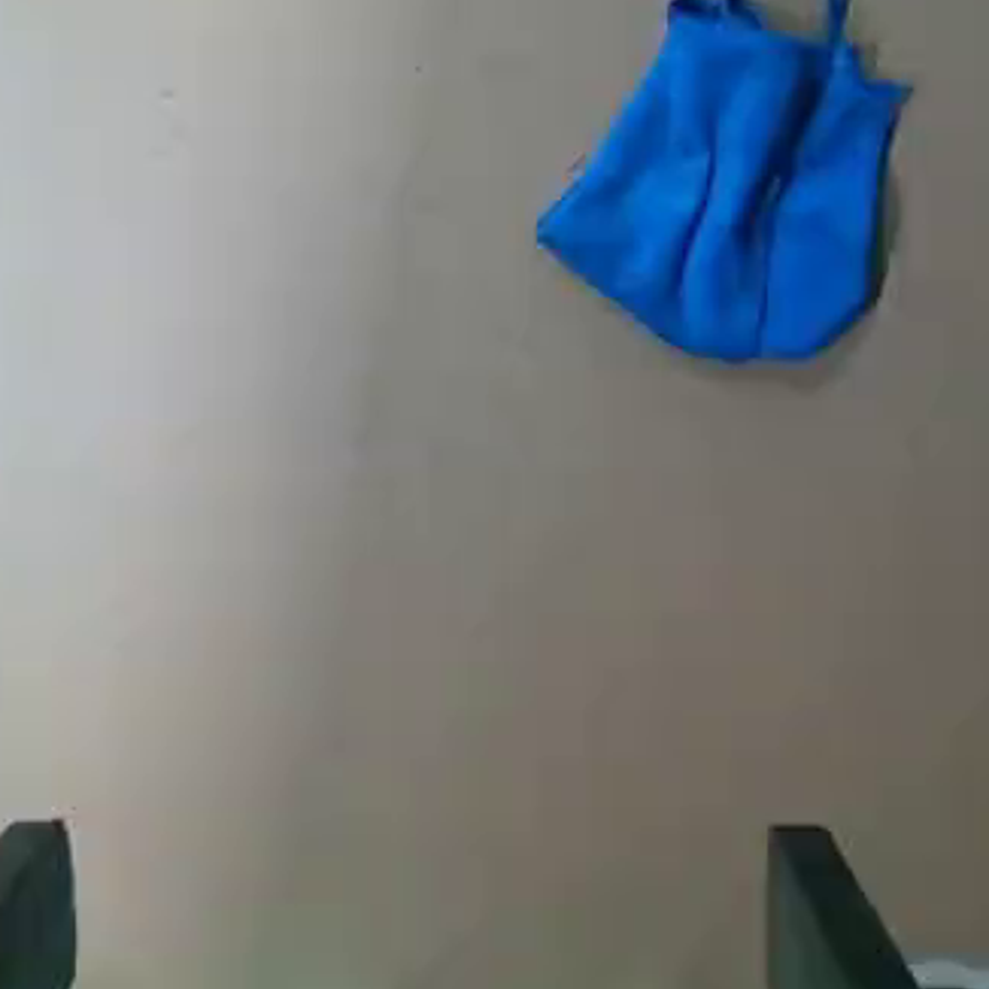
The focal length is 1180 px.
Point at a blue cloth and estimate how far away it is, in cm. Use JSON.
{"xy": [720, 213], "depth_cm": 53.9}
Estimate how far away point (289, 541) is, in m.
0.592
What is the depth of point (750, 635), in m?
0.603
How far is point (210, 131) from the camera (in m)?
0.546
